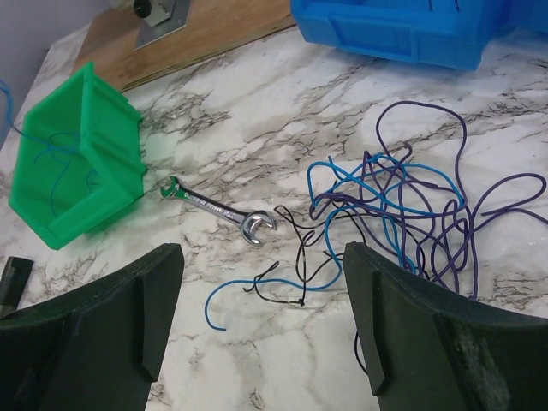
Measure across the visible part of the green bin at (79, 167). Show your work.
Physical size ≈ 17.4 cm
Edges: (14, 210), (136, 111)
Size in the image = √((136 − 14)² + (210 − 111)²) = 157 px
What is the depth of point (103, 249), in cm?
37.2
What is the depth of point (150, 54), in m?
0.467
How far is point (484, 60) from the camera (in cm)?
24.6
